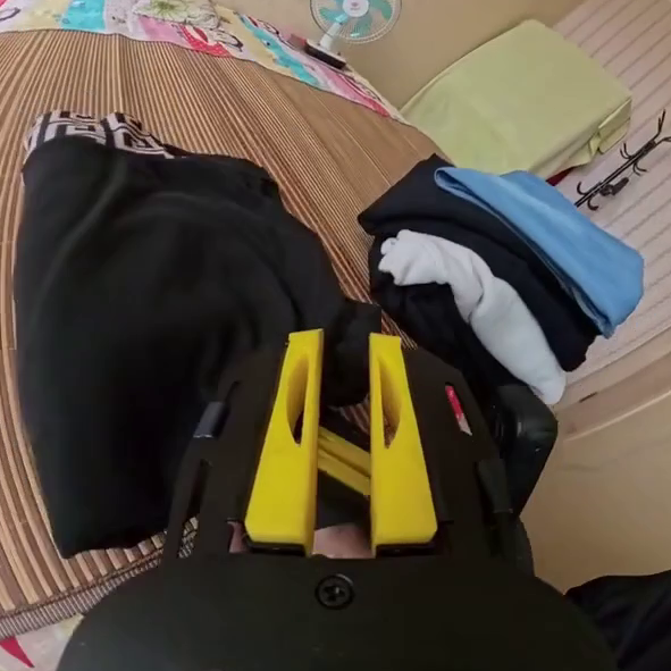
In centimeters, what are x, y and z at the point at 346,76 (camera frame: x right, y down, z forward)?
(3.6, -107.9, 108.5)

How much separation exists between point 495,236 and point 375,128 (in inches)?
26.16

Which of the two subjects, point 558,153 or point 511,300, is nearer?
point 511,300

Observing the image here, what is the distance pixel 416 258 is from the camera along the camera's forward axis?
1.042 ft

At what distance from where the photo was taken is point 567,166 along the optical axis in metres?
1.588

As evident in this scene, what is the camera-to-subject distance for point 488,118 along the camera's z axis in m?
1.600

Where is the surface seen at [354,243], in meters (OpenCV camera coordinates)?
(0.025, -0.121, 0.410)

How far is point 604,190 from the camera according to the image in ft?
4.888

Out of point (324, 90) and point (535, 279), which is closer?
point (535, 279)

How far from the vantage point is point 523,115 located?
1.477m

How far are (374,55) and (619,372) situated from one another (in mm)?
2479

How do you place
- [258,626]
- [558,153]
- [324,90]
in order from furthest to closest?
[558,153] → [324,90] → [258,626]

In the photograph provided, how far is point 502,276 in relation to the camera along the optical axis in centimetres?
34.4

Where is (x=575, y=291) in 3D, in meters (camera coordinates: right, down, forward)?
(0.278, -0.054, 0.308)

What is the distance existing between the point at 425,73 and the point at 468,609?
2450 millimetres

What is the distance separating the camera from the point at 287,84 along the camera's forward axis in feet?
2.124

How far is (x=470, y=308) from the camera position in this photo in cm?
34.3

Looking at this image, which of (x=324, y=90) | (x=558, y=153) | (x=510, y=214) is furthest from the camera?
(x=558, y=153)

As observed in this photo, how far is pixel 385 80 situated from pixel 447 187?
1.851 meters

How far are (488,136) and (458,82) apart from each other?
1.535 feet

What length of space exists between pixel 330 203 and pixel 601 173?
2237mm

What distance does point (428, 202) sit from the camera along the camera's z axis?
36.1 centimetres

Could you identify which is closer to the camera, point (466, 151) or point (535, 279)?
point (535, 279)
